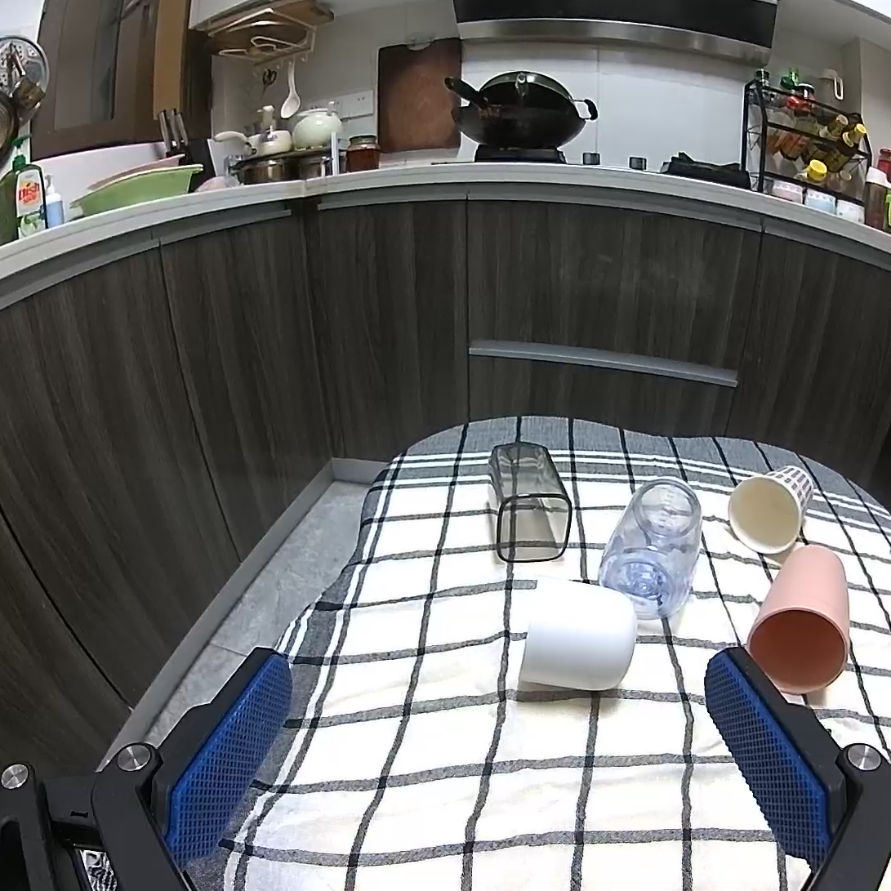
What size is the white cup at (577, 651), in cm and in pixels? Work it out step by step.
Real size ≈ 6.4 cm
Edge pixels: (573, 688), (587, 584)
Size in the image = √((587 − 573)² + (688 − 584)²) = 105 px
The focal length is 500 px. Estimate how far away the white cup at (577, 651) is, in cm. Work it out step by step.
Depth = focal length × real size ÷ size in the image = 500 × 6.4 ÷ 105 = 30.5 cm
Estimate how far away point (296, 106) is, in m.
1.110
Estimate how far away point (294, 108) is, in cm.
111.1
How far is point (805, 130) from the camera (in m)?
0.859
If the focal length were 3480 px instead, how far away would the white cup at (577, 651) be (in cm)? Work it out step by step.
Depth = focal length × real size ÷ size in the image = 3480 × 6.4 ÷ 105 = 212.1 cm
